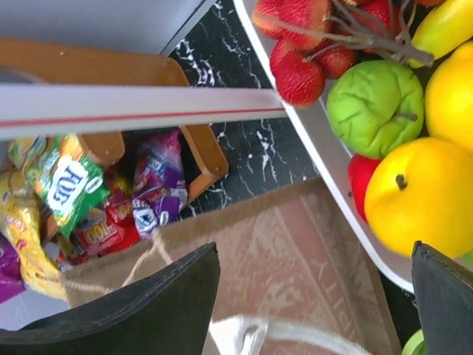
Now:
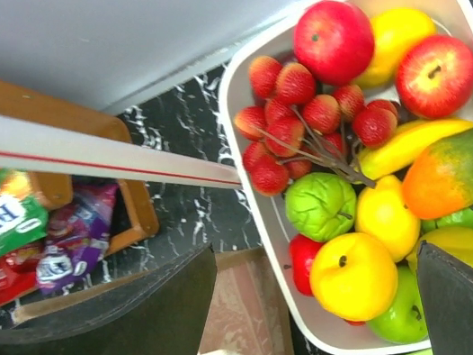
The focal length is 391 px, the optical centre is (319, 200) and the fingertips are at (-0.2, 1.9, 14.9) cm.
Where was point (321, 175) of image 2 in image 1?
[366, 65]
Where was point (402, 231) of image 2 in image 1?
out of view
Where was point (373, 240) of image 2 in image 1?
[448, 146]
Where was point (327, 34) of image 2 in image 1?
out of view
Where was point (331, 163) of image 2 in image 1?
[367, 41]
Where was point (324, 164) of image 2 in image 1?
[360, 46]
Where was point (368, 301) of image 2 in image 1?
[443, 236]
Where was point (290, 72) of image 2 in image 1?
out of view
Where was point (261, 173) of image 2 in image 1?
[282, 78]
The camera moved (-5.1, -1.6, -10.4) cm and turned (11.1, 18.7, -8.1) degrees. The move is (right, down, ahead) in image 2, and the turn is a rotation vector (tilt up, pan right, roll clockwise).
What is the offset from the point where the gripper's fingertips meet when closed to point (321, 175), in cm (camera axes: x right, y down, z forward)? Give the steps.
Match in image 1: (366, 65)
Lens distortion: small
With the camera's turn undone = (366, 65) rotated by (-11.1, -18.7, 8.1) degrees = (251, 144)
Shift in x = 251 - 321 = -70 px
Pixels from centre = 251 - 319 = -68 px
Depth = (focal length * move right - pixels from centre * move ahead) / shift = (391 * (-5.1) - (-68) * (-10.4)) / (-70) = (-1994.1 - 707.2) / (-70) = -2701.3 / (-70) = 38.6 cm
Right of the camera = (x - centre x) * depth / focal length = (321 - 319) * 38.6 / 391 = 0.2 cm
Down from the camera = (y - centre y) * depth / focal length = (175 - 200) * 38.6 / 391 = -2.5 cm
From the fingertips = (right, down, depth) - fingertips = (0.2, -2.5, 38.6) - (-0.2, 1.9, 14.9) = (0.4, -4.4, 23.7) cm
Between the fingers? no
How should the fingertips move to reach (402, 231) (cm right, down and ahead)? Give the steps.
Match in image 1: out of view, so can't triangulate
Depth: about 37.1 cm
Right of the camera = (x - centre x) * depth / focal length = (402 - 319) * 37.1 / 391 = 7.9 cm
Down from the camera = (y - centre y) * depth / focal length = (231 - 200) * 37.1 / 391 = 2.9 cm
From the fingertips = (right, down, depth) - fingertips = (7.9, 2.9, 37.1) - (-0.2, 1.9, 14.9) = (8.1, 1.0, 22.2) cm
Between the fingers? no
